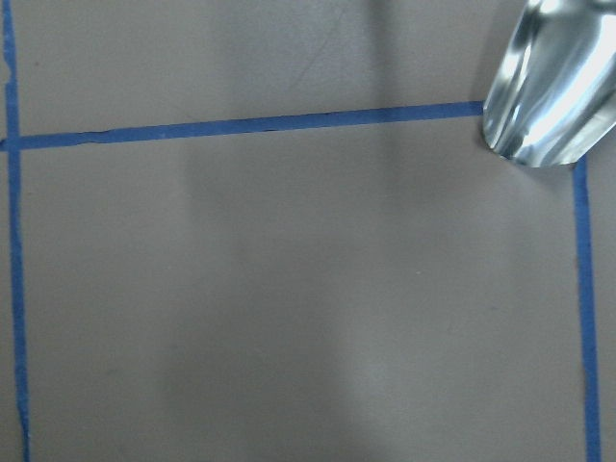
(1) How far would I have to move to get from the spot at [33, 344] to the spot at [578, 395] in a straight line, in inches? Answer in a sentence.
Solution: The distance separating the spot at [33, 344] and the spot at [578, 395] is roughly 15.3 in.
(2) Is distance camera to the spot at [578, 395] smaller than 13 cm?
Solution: no
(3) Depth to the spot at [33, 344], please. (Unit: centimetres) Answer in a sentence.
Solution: Along the camera's viewing axis, the spot at [33, 344] is 32.7 cm out.
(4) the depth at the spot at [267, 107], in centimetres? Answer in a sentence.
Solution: From where the picture was taken, the spot at [267, 107] is about 31.5 cm away.
